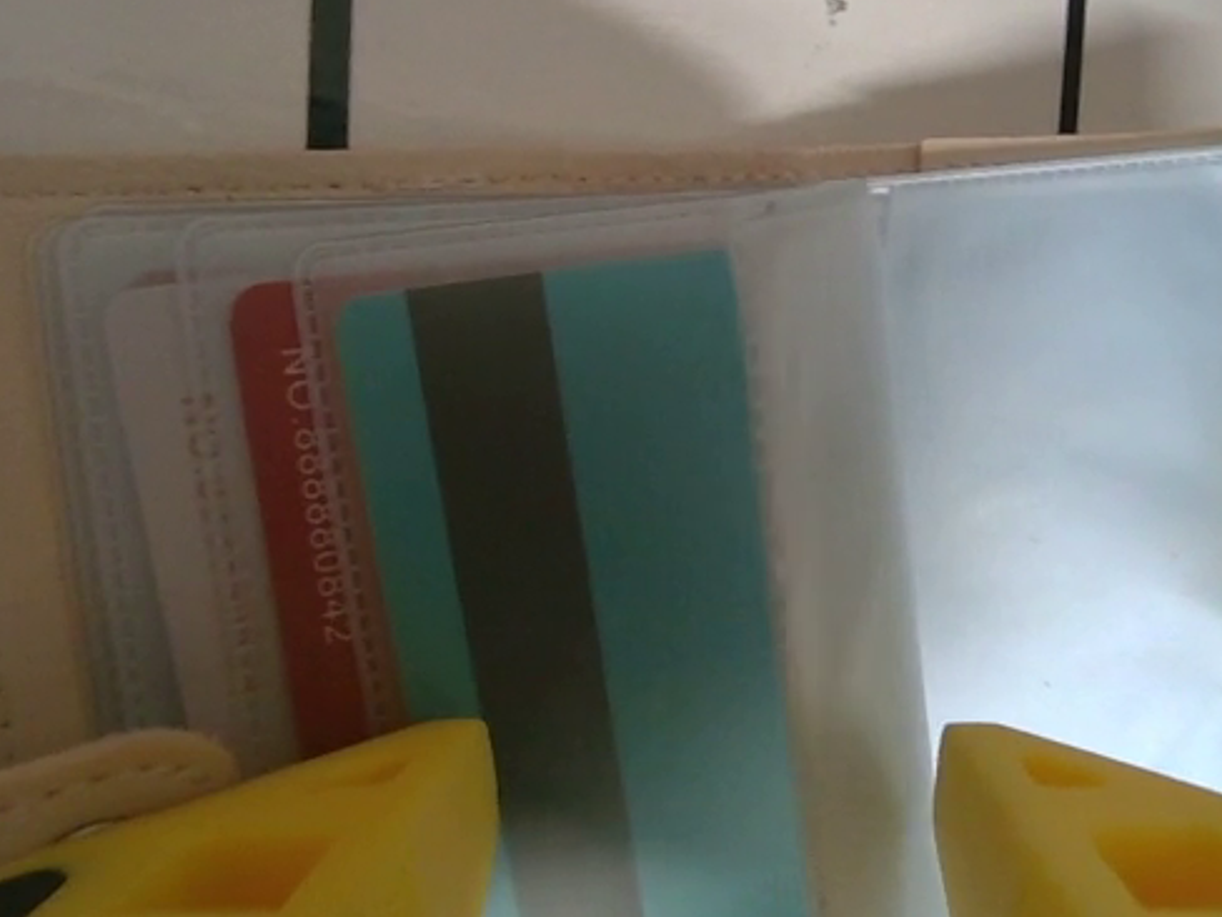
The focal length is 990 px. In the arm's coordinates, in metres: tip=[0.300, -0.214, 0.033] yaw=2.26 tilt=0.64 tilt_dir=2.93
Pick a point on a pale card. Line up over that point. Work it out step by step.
Pale card: at (156, 452)
Going straight down, the gripper lands at: (716, 767)
Offset right in the image ~ -0.046 m
Offset up in the image ~ 0.031 m
Image right, in the arm's axes = (cos(yaw), sin(yaw)) = (cos(2.26), sin(2.26)) = (-0.636, 0.772)
Image up, in the arm's axes = (-sin(yaw), cos(yaw)) = (-0.772, -0.636)
Move = offset right * image right + offset up * image up = -0.046 * (-0.636, 0.772) + 0.031 * (-0.772, -0.636) = (0.005, -0.055) m
Goal = tip + move = (0.300, -0.214) + (0.005, -0.055) = (0.305, -0.269) m
Length of the move = sqrt(0.005**2 + (-0.055)**2) = 0.055 m
Lined up to begin with (within 0.02 m)? 0.055 >= 0.02, so no
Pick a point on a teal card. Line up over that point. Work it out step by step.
Teal card: at (657, 627)
Going straight down, the gripper lands at: (716, 767)
Offset right in the image ~ -0.006 m
Offset up in the image ~ 0.014 m
Image right, in the arm's axes = (cos(yaw), sin(yaw)) = (cos(2.26), sin(2.26)) = (-0.636, 0.772)
Image up, in the arm's axes = (-sin(yaw), cos(yaw)) = (-0.772, -0.636)
Move = offset right * image right + offset up * image up = -0.006 * (-0.636, 0.772) + 0.014 * (-0.772, -0.636) = (-0.007, -0.014) m
Goal = tip + move = (0.300, -0.214) + (-0.007, -0.014) = (0.293, -0.228) m
Length of the move = sqrt((-0.007)**2 + (-0.014)**2) = 0.016 m
Lined up to begin with (within 0.02 m)? 0.016 < 0.02, so yes
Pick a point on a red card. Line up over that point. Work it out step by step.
Red card: at (281, 527)
Going straight down, the gripper lands at: (716, 767)
Offset right in the image ~ -0.036 m
Offset up in the image ~ 0.024 m
Image right, in the arm's axes = (cos(yaw), sin(yaw)) = (cos(2.26), sin(2.26)) = (-0.636, 0.772)
Image up, in the arm's axes = (-sin(yaw), cos(yaw)) = (-0.772, -0.636)
Move = offset right * image right + offset up * image up = -0.036 * (-0.636, 0.772) + 0.024 * (-0.772, -0.636) = (0.004, -0.043) m
Goal = tip + move = (0.300, -0.214) + (0.004, -0.043) = (0.304, -0.257) m
Length of the move = sqrt(0.004**2 + (-0.043)**2) = 0.043 m
Lined up to begin with (within 0.02 m)? 0.043 >= 0.02, so no
